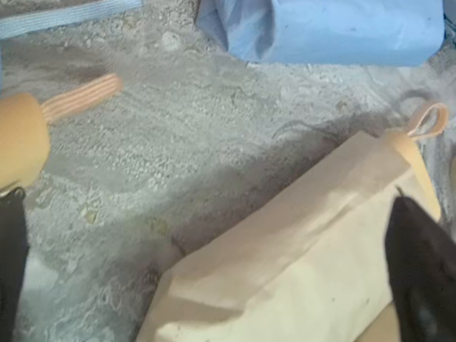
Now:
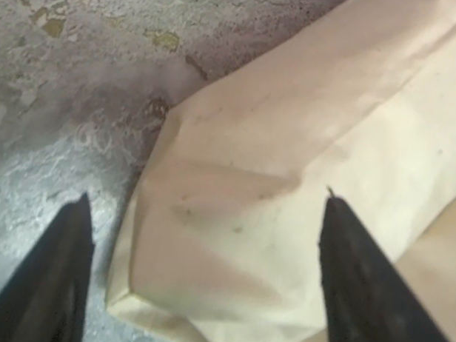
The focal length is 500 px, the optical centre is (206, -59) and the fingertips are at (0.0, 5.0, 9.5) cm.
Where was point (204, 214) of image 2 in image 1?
[187, 331]
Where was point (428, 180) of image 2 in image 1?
[327, 321]
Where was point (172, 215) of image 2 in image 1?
[169, 331]
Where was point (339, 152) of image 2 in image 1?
[266, 293]
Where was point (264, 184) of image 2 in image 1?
[222, 313]
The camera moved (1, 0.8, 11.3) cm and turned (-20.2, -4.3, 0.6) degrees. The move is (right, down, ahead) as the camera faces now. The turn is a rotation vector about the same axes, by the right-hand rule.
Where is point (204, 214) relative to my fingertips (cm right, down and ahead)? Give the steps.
In image 1: (187, 331)
Lens distortion: small, but non-square pixels can throw off triangulation
Estimated depth ≈ 11.4 cm
Right of the camera ≈ 0.0 cm
Down from the camera ≈ 5.9 cm
Offset = (right, down, depth) - fingertips = (0.0, 5.9, 11.4) - (0.0, 5.0, 9.5) = (0.0, 0.9, 1.9) cm
Would the fingertips close on that exact spot? maybe
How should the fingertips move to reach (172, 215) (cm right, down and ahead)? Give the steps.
In image 1: (169, 331)
Lens distortion: small, but non-square pixels can throw off triangulation
Estimated depth ≈ 11.6 cm
Right of the camera ≈ -0.8 cm
Down from the camera ≈ 6.0 cm
Offset = (right, down, depth) - fingertips = (-0.8, 6.0, 11.6) - (0.0, 5.0, 9.5) = (-0.8, 1.0, 2.1) cm
Would the fingertips close on that exact spot? maybe
